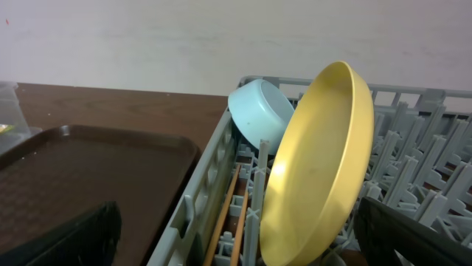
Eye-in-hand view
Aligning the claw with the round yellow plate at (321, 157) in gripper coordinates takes 87 millimeters to the right and 51 millimeters down.
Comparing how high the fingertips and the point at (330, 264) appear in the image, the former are higher.
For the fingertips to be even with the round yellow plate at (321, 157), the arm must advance 134 millimeters.
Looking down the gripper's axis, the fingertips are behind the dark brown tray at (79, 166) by 243 millimeters.
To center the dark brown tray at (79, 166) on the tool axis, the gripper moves 244 millimeters to the left and 133 millimeters down.
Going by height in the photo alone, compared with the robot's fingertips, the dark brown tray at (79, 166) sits higher.
